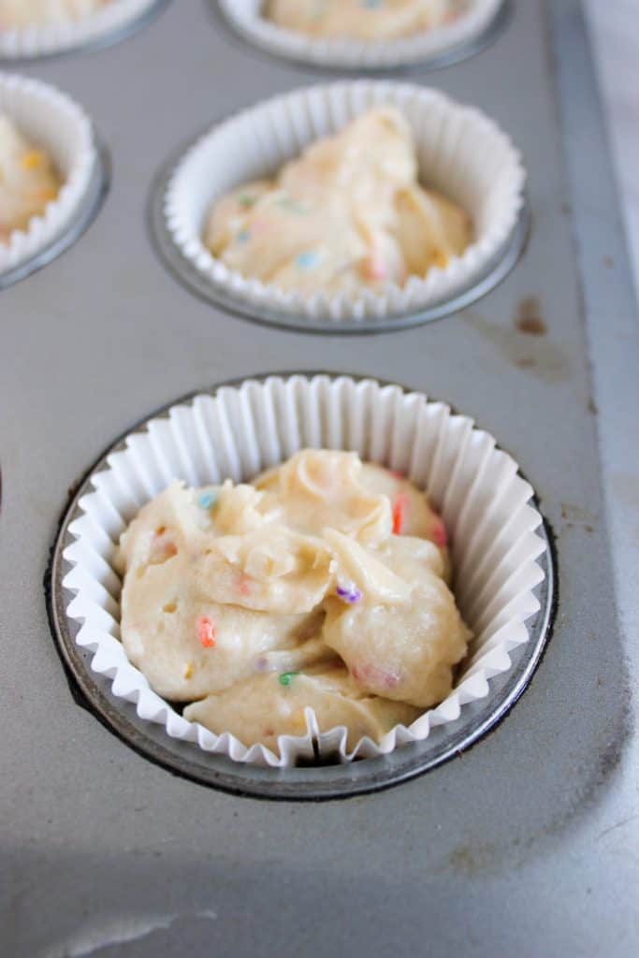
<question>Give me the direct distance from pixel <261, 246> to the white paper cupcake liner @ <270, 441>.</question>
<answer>approx. 3.8 cm</answer>
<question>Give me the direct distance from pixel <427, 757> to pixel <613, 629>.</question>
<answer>approx. 3.0 cm</answer>
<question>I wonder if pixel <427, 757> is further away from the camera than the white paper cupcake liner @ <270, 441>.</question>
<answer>nope</answer>
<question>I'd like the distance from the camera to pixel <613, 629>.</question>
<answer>approx. 17.1 cm</answer>
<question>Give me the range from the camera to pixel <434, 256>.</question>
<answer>approx. 22.4 cm</answer>
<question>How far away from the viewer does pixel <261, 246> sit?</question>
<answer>approx. 22.0 cm</answer>
